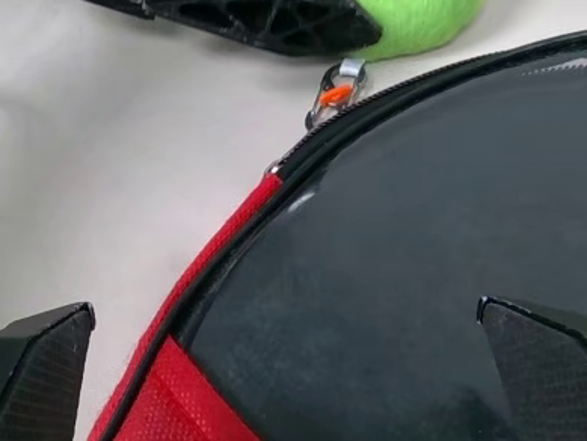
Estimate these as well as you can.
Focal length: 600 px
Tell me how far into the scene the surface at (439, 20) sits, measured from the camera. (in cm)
21.0 cm
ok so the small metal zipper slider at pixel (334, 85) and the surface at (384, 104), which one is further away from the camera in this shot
the small metal zipper slider at pixel (334, 85)
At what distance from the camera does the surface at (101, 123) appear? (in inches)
9.2 in
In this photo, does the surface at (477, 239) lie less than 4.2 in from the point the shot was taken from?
no
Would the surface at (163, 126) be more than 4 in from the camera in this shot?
yes
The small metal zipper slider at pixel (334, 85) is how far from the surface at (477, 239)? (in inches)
3.2 in
